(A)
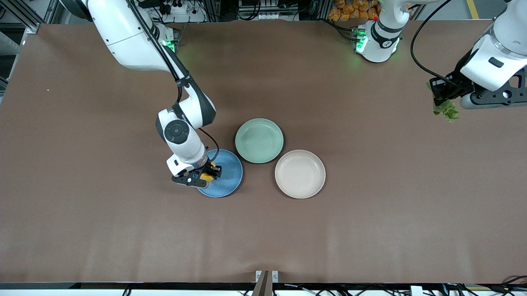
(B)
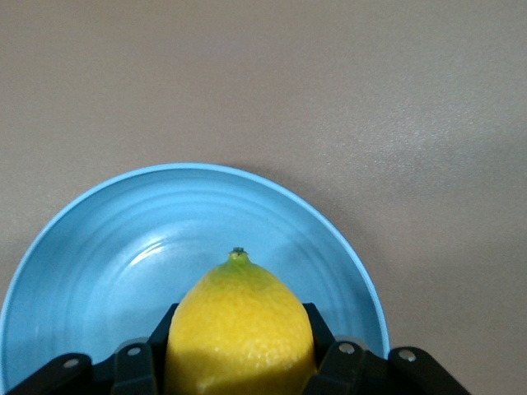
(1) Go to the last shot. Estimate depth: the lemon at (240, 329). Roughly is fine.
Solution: 11 centimeters
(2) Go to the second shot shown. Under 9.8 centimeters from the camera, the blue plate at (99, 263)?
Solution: no
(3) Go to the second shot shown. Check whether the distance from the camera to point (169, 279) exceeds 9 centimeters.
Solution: yes
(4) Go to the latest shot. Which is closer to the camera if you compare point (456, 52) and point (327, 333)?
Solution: point (327, 333)
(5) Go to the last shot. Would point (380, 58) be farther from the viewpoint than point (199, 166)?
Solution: yes
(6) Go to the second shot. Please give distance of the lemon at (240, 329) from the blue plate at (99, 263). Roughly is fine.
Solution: 11 centimeters
